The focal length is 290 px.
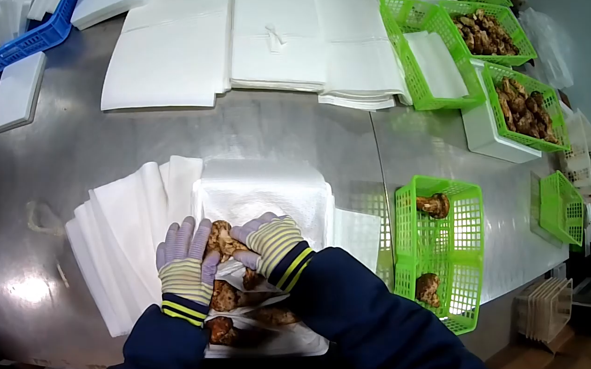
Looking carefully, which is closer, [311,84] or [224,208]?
[224,208]

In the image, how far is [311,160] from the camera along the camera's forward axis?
0.603m

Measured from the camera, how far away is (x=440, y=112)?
2.356ft

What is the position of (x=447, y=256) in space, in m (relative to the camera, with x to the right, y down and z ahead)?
(0.391, 0.166, 0.634)

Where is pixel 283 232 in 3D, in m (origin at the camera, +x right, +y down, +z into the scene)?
(-0.016, 0.065, 0.384)

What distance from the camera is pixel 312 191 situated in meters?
0.464

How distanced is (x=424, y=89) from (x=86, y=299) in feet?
2.969

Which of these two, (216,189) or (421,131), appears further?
(421,131)

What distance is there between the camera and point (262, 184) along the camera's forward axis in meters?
0.454

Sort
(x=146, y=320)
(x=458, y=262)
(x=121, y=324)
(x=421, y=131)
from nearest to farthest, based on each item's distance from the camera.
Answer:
1. (x=146, y=320)
2. (x=121, y=324)
3. (x=458, y=262)
4. (x=421, y=131)

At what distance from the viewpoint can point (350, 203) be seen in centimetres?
60.9

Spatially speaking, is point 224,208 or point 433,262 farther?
point 433,262

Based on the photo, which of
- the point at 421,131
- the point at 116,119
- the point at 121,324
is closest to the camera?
the point at 121,324

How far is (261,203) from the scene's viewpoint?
18.03 inches

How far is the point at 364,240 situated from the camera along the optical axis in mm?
598

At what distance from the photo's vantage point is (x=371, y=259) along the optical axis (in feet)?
1.947

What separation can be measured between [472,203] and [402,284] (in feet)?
0.877

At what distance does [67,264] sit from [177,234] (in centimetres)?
32.4

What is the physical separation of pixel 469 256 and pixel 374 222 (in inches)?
10.32

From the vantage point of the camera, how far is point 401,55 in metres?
0.663

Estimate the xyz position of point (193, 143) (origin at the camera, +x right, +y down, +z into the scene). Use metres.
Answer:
(-0.209, -0.089, 0.567)

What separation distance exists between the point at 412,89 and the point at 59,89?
0.911 meters

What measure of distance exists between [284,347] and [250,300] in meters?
0.104
